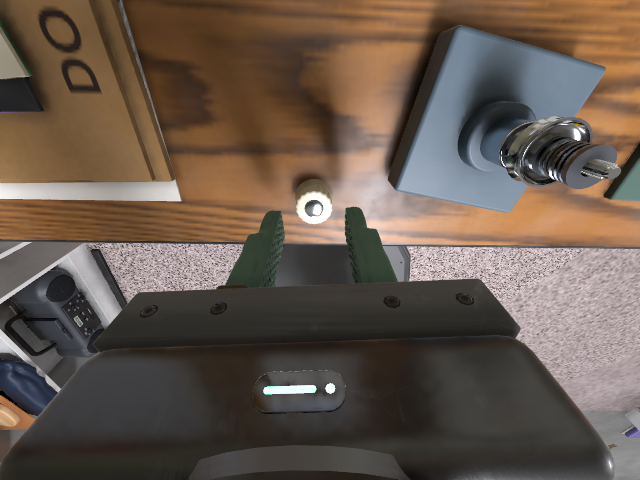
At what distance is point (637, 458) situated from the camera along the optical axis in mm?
2652

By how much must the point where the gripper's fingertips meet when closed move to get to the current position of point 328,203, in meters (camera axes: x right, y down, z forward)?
(0.010, -0.015, 0.014)

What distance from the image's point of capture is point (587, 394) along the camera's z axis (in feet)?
6.282

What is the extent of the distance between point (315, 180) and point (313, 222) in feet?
0.107

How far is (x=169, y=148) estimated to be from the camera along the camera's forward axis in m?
0.177

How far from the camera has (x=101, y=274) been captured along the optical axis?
1237 mm

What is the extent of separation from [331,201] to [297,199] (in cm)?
2.5

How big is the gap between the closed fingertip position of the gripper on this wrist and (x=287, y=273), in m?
0.781

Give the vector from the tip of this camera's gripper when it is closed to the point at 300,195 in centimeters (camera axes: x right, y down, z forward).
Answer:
(-1.0, -2.0, 1.3)

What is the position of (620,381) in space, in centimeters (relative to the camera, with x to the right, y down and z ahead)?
(222.9, 104.9, 181.6)

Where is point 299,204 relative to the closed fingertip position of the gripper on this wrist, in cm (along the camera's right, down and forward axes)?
(-1.1, -1.4, 1.5)

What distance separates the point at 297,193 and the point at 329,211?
0.098 ft

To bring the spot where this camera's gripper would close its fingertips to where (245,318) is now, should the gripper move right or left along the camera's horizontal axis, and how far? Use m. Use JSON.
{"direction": "left", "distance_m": 0.017}

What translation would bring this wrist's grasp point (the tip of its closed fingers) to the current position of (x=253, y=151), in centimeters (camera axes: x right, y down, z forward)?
(-4.5, -5.3, 1.5)

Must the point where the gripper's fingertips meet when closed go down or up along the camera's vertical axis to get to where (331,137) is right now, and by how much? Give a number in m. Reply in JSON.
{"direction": "up", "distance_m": 0.061}

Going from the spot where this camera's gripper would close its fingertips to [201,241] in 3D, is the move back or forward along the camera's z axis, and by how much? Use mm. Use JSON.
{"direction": "forward", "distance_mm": 56}

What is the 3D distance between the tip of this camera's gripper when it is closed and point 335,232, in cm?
5.5

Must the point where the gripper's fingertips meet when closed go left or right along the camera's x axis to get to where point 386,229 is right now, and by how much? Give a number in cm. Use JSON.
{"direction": "right", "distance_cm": 6.2}

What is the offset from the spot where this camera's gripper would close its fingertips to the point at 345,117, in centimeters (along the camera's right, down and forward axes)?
(2.1, -7.2, 0.4)

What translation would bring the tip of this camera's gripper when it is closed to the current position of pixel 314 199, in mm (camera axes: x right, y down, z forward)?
(0, -17, 13)
